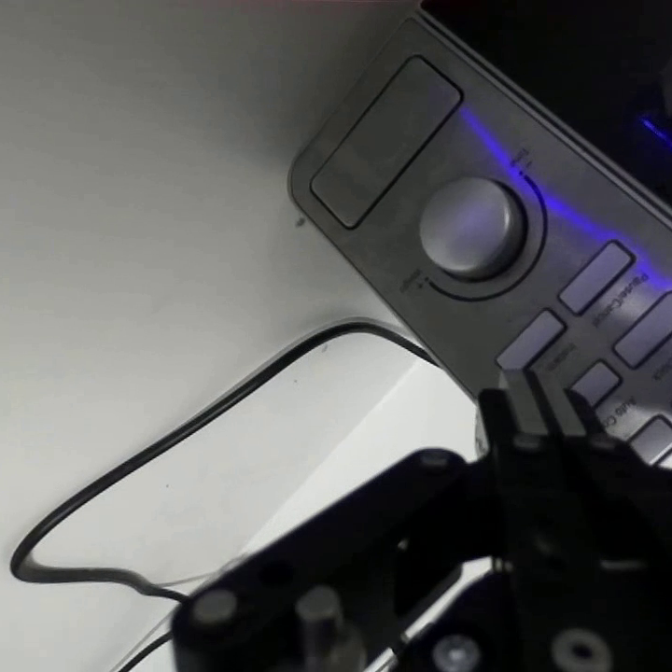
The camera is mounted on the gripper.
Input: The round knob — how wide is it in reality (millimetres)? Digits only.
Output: 34
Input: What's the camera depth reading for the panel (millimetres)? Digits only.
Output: 203
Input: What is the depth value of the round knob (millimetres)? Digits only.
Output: 194
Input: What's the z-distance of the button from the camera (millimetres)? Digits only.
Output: 192
